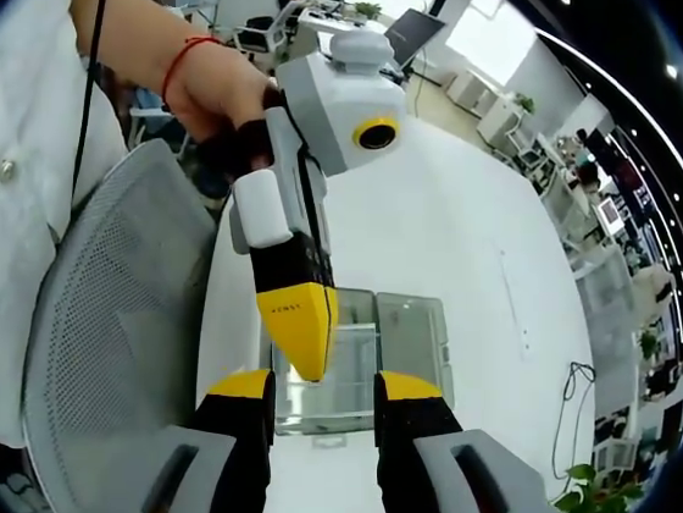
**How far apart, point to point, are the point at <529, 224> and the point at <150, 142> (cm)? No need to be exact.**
They're about 98 cm apart.

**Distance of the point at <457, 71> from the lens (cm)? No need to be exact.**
Estimated at 361 cm.

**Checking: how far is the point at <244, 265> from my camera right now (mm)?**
Close to 307 mm.

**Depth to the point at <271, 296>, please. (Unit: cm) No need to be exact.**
It's roughly 10 cm from the lens.

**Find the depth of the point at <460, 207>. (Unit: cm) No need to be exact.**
55 cm, roughly.

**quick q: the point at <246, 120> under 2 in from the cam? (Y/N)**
N.

